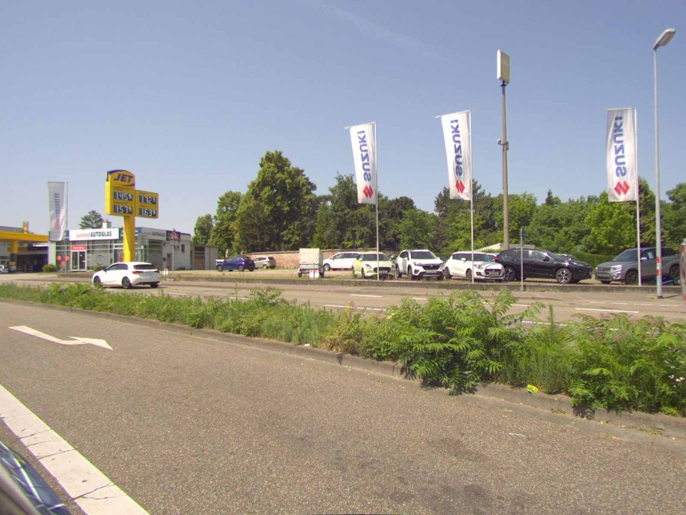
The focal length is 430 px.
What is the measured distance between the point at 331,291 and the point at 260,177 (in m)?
53.1

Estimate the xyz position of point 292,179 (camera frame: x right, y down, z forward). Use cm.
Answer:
(-797, -1203, 6847)

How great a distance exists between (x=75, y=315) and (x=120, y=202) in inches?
943

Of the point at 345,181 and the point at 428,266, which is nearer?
the point at 428,266

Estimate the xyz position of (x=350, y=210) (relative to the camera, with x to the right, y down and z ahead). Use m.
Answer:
(0.90, -5.35, 50.14)

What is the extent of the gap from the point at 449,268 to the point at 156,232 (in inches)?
1503

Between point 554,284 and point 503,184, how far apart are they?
25.1 feet

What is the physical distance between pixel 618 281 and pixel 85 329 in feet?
69.2

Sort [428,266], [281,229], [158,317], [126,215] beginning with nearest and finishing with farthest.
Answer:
[158,317] → [428,266] → [126,215] → [281,229]

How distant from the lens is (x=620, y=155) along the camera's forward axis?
18.7 meters

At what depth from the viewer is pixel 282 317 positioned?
8723 millimetres

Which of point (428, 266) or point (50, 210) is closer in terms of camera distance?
point (428, 266)

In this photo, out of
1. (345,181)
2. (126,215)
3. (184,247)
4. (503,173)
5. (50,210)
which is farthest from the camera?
(184,247)

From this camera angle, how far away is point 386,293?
18.2 meters

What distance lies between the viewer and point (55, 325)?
35.0 ft

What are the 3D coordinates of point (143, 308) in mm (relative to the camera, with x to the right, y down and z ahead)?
(-4933, 1236, 10834)

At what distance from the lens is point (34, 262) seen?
65.7 m

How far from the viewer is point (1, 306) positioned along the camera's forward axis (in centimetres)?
1615

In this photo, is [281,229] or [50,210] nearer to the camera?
[50,210]

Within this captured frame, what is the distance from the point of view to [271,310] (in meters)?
8.95

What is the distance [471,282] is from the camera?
66.7ft

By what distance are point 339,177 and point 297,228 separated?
63.7 ft

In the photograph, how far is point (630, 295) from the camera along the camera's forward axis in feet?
57.7
